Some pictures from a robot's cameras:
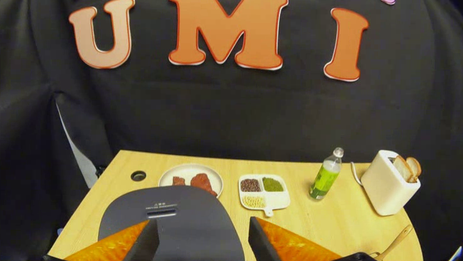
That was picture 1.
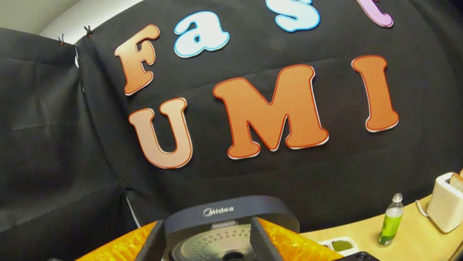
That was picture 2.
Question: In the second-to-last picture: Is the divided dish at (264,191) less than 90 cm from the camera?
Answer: Yes.

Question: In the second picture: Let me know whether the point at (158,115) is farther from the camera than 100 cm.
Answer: No.

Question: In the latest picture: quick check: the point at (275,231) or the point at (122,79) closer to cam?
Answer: The point at (275,231).

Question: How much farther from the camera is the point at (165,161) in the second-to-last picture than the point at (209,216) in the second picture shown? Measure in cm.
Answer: 52 cm.

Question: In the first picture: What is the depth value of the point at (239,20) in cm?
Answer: 52 cm.

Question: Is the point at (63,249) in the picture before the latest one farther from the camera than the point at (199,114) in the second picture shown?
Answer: No.

